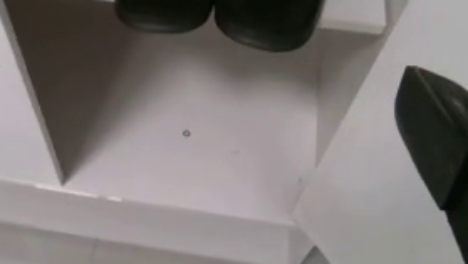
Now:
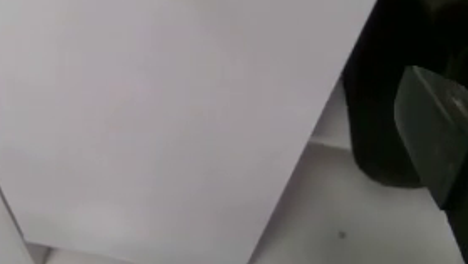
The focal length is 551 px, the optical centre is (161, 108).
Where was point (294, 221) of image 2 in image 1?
[133, 120]
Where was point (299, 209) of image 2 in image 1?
[140, 107]
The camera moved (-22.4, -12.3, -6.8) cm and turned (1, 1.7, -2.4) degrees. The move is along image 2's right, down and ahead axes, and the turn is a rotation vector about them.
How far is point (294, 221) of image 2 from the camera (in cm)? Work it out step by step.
Match in image 1: (133, 120)
Lens distortion: small
With the camera's turn undone = (133, 120) rotated by (-1, -1.7, 2.4) degrees = (116, 128)
Parallax in x = 116 − 294 = -178 px
Pixels from centre = 116 − 161 = -45 px
Depth = (focal length × move right − pixels from centre × move ahead) / parallax = (551 × (-22.4) − (-45) × (-6.8)) / (-178) = (-12342.4 − 306) / (-178) = -12648.4 / (-178) = 71.1 cm
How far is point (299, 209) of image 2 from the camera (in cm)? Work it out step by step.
Match in image 1: (140, 107)
Lens distortion: small
With the camera's turn undone = (140, 107) rotated by (-1, -1.7, 2.4) degrees = (123, 115)
Parallax in x = 123 − 299 = -176 px
Pixels from centre = 123 − 161 = -38 px
Depth = (focal length × move right − pixels from centre × move ahead) / parallax = (551 × (-22.4) − (-38) × (-6.8)) / (-176) = (-12342.4 − 258.4) / (-176) = -12600.8 / (-176) = 71.6 cm
